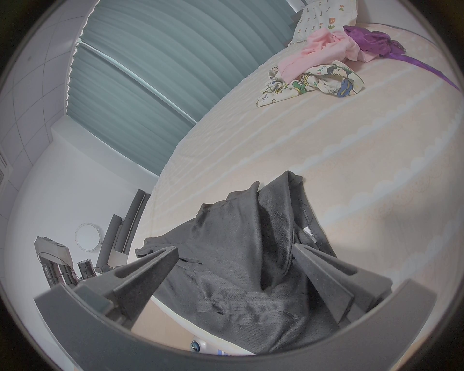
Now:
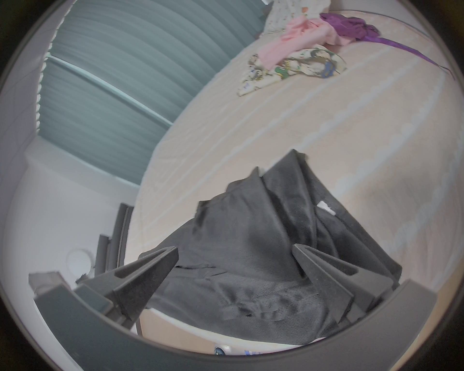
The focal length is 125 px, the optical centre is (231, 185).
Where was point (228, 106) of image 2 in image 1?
[246, 115]
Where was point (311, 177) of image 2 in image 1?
[302, 201]
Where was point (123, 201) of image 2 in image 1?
[141, 188]
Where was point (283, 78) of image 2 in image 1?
[300, 93]
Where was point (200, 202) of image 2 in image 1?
[203, 204]
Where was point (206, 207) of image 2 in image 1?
[208, 210]
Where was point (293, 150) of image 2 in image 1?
[287, 171]
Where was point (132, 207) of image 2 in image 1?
[148, 195]
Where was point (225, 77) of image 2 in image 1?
[250, 84]
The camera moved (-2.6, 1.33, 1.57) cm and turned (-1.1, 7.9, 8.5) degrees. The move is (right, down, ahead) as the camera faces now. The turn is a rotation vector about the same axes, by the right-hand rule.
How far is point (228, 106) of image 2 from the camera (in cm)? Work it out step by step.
In image 1: (246, 115)
Lens distortion: too large to triangulate
Estimated depth ≈ 36.0 cm
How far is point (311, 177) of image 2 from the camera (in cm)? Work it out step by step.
In image 1: (302, 201)
Lens distortion: too large to triangulate
Estimated depth ≈ 12.9 cm
